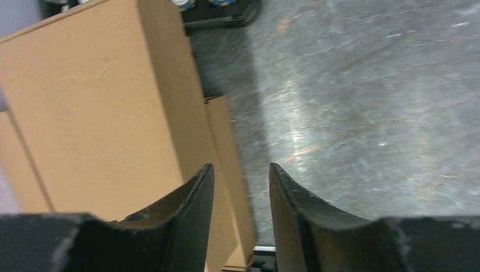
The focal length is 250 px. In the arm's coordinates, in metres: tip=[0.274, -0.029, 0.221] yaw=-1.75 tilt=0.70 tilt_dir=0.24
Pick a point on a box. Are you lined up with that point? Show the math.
Box: at (107, 141)
Where the gripper would land if lowered vertically: (290, 114)
Offset right in the image: about -0.158 m
Offset up in the image: about -0.010 m
Image right, in the arm's axes = (cos(yaw), sin(yaw)) = (cos(-1.75), sin(-1.75)) = (-0.178, -0.984)
Image up, in the arm's axes = (-sin(yaw), cos(yaw)) = (0.984, -0.178)
Move = offset right * image right + offset up * image up = -0.158 * (-0.178, -0.984) + (-0.010) * (0.984, -0.178) = (0.018, 0.157) m
Goal = tip + move = (0.274, -0.029) + (0.018, 0.157) = (0.292, 0.128) m
Length of the move = sqrt(0.018^2 + 0.157^2) = 0.158 m
Lined up (within 0.02 m)? 0.158 >= 0.02, so no
